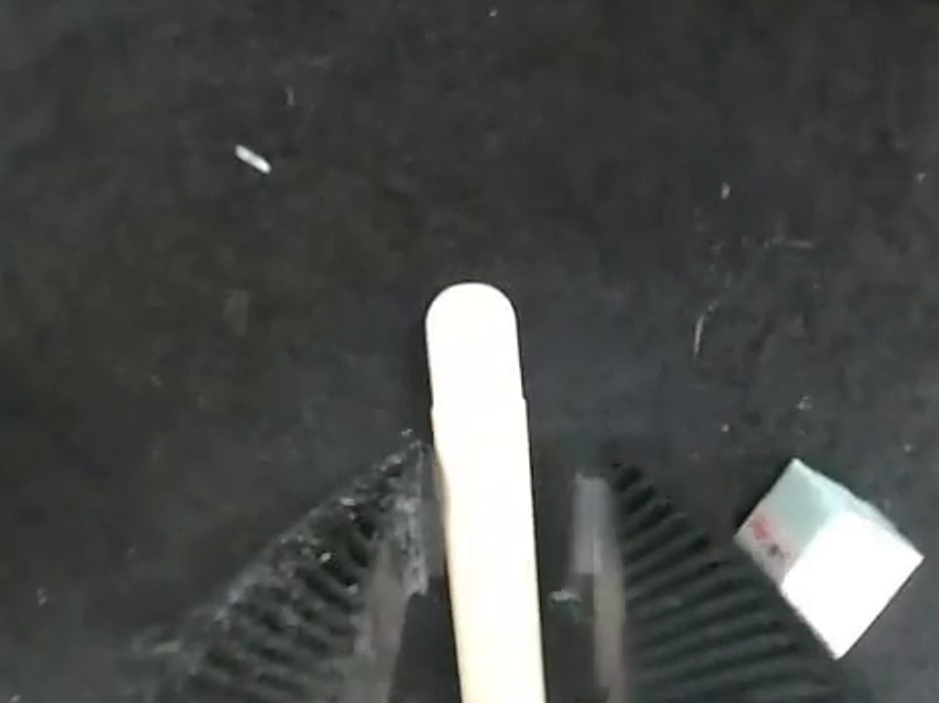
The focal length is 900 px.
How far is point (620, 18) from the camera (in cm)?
11.4
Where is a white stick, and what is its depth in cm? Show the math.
Position in the image: (478, 428)
Edges: (446, 568), (534, 563)
Size in pixels = sqrt((534 - 446)^2 + (568 - 563)^2) = 88 px
True size ≈ 1.2 cm
Distance = focal length * true size / size in pixels = 900 * 1.2 / 88 = 12.3 cm
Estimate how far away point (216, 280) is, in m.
0.119
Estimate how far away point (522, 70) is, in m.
0.115
